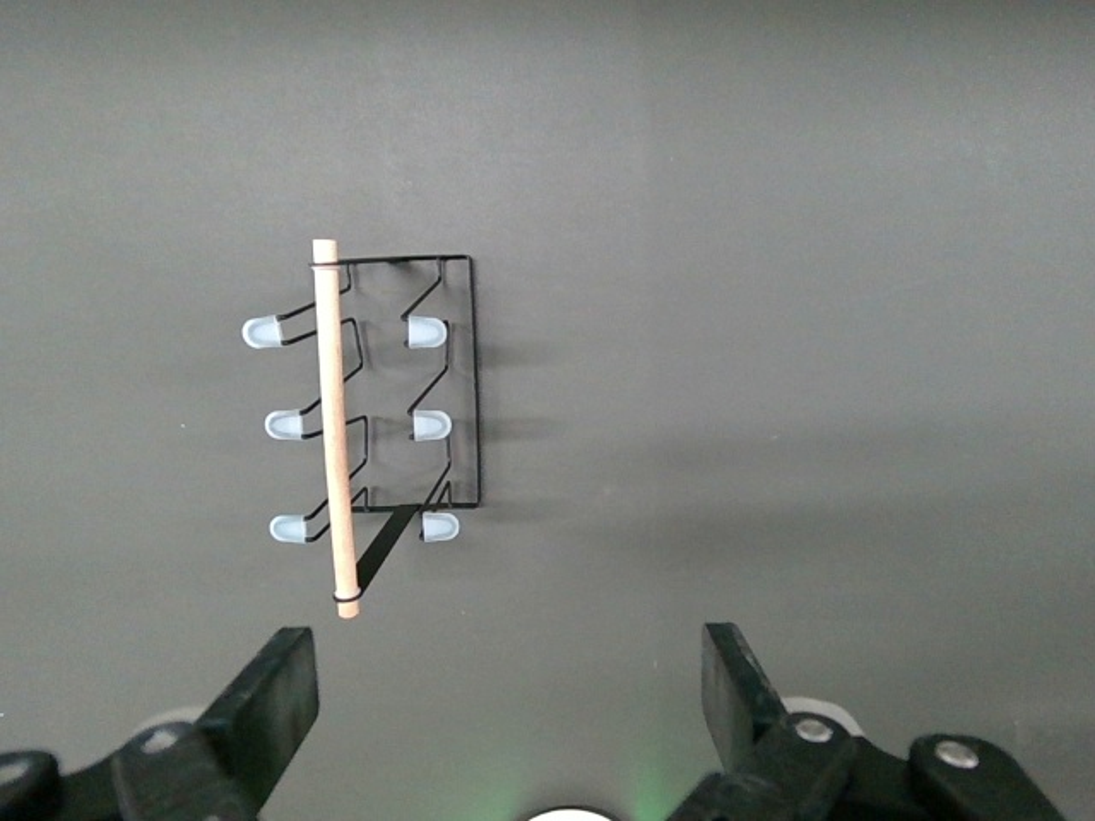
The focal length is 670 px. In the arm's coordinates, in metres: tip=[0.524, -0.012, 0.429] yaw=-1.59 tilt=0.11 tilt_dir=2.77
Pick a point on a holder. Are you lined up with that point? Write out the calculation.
Holder: pixel (432, 426)
Going straight down, the gripper lands at: (559, 396)
Offset right in the picture ≈ -0.081 m
Offset up in the picture ≈ 0.004 m
Picture right, in the arm's axes = (cos(yaw), sin(yaw)) = (cos(-1.59), sin(-1.59)) = (-0.019, -1.000)
Picture up, in the arm's axes = (-sin(yaw), cos(yaw)) = (1.000, -0.019)
Move = offset right × picture right + offset up × picture up = -0.081 × (-0.019, -1.000) + 0.004 × (1.000, -0.019) = (0.006, 0.081) m
Goal = tip + move = (0.524, -0.012) + (0.006, 0.081) = (0.530, 0.069) m
Length of the move = √(0.006² + 0.081²) = 0.081 m
Lined up (within 0.02 m)? 0.081 ≥ 0.02, so no
